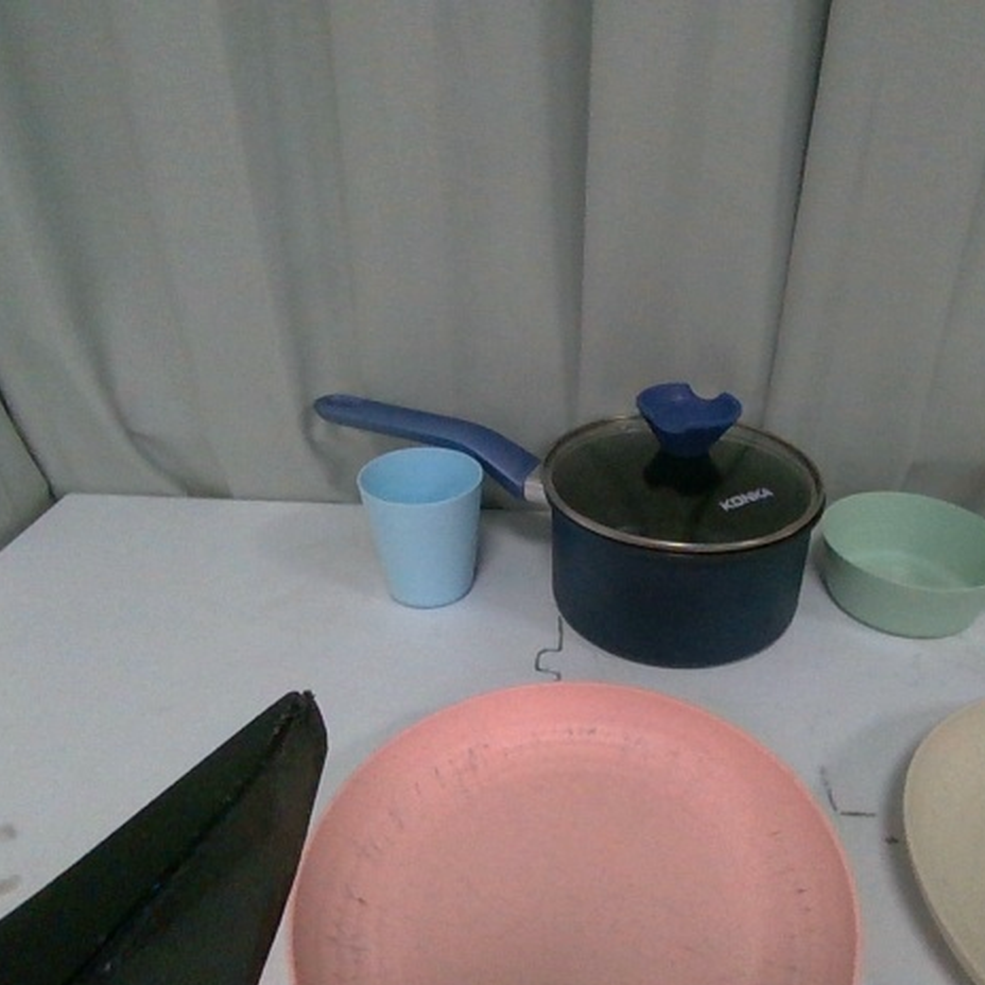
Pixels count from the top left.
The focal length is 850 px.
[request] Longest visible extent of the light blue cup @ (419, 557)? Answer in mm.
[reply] around 103 mm
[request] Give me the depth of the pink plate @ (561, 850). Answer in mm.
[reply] around 390 mm
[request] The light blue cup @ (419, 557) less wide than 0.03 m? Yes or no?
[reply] no
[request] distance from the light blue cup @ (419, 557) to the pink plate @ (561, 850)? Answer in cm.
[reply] around 20.6 cm
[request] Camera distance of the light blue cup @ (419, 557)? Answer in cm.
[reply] around 52.3 cm
